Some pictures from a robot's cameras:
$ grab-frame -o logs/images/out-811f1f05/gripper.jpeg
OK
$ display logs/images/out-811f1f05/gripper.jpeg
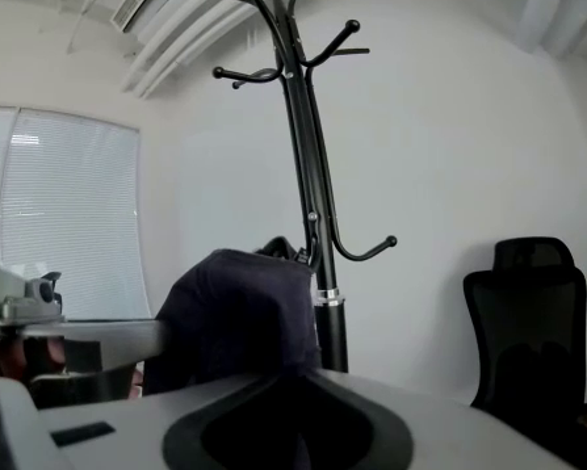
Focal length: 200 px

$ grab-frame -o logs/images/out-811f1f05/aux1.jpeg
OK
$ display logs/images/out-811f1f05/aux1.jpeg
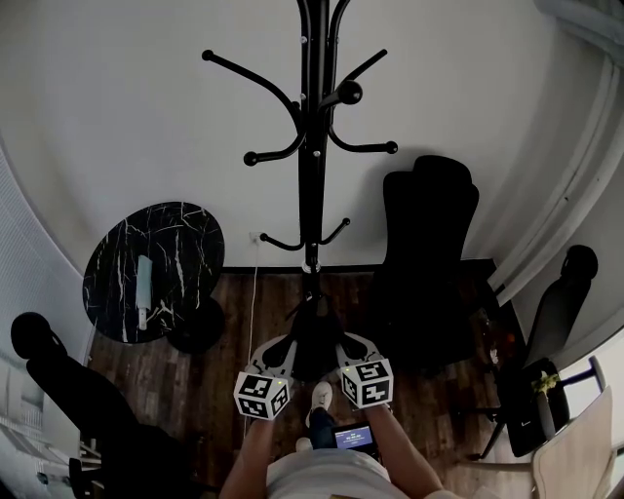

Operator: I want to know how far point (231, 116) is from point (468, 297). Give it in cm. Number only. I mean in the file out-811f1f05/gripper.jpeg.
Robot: 166.7
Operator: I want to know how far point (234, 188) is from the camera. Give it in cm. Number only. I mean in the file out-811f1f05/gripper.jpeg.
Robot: 123.4
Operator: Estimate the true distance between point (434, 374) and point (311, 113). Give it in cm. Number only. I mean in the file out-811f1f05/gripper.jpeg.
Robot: 109.1
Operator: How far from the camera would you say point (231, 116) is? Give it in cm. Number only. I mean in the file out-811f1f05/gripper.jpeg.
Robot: 129.1
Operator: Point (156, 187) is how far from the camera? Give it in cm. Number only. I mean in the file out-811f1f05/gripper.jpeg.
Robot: 156.2
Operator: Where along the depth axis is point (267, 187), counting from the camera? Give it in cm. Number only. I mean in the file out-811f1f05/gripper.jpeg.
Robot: 112.7
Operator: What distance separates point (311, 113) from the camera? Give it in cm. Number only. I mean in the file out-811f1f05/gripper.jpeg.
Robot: 30.7
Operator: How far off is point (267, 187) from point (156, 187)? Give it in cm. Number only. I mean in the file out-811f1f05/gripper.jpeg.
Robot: 115.4
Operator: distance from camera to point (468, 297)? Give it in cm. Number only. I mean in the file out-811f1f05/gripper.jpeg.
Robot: 57.9
